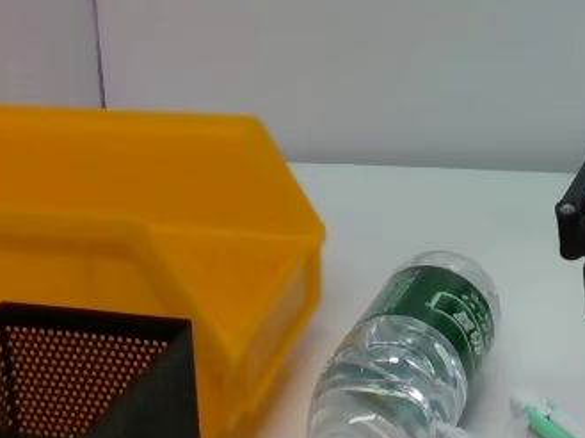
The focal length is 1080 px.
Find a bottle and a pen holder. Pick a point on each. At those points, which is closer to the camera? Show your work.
Bottle: pixel (397, 378), depth ≈ 42.7 cm
Pen holder: pixel (50, 417), depth ≈ 38.1 cm
Depths: 38.1 < 42.7
Closer to the camera: pen holder
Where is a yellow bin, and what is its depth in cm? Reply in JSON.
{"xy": [232, 212], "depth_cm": 55.2}
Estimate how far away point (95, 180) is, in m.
0.557
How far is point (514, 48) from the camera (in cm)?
82.1
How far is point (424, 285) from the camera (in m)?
0.490
